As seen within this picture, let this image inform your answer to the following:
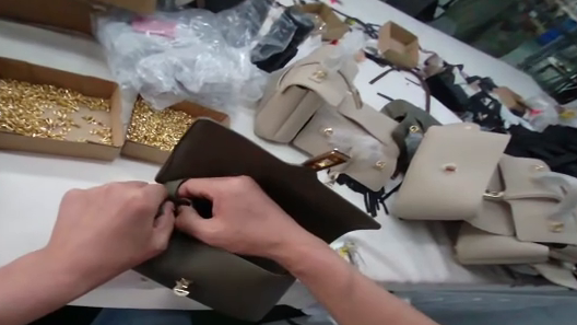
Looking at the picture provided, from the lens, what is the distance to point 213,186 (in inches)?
12.63

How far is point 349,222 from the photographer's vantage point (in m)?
0.381

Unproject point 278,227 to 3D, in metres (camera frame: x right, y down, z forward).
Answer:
(-0.008, 0.075, 0.304)

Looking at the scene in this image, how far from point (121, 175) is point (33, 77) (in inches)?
8.50

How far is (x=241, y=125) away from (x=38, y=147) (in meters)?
0.370

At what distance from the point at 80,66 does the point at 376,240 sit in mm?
631

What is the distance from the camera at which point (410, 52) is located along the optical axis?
1.477m

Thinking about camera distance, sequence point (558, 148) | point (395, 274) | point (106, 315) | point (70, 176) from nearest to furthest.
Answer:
point (70, 176) < point (106, 315) < point (395, 274) < point (558, 148)

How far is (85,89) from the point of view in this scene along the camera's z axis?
488mm

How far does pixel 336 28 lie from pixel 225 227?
1.045 meters

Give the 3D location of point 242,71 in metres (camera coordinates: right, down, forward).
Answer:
(-0.078, -0.185, 0.601)

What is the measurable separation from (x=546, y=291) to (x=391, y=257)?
60.0cm

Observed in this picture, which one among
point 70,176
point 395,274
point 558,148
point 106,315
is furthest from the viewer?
point 558,148

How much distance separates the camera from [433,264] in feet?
2.440

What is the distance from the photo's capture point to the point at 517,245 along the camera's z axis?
0.742 metres

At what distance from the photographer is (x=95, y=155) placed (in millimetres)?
422

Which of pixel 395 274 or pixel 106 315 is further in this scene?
pixel 395 274

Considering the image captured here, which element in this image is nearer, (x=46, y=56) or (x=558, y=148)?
(x=46, y=56)

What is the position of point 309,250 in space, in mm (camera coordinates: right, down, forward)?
(19, 101, 299)

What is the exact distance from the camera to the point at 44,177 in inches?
14.84

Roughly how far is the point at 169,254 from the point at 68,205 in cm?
11.6

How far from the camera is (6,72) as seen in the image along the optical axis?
17.11 inches
